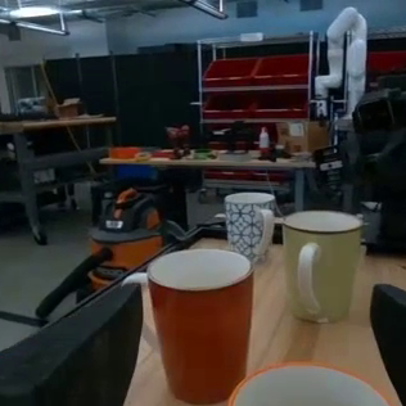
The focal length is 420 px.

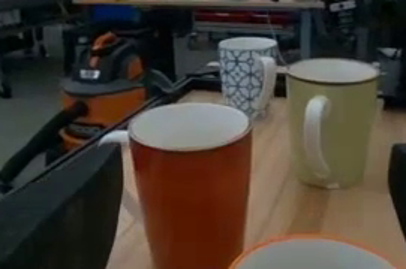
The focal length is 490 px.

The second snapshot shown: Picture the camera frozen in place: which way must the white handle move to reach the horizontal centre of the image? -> left
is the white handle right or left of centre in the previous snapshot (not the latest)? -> right
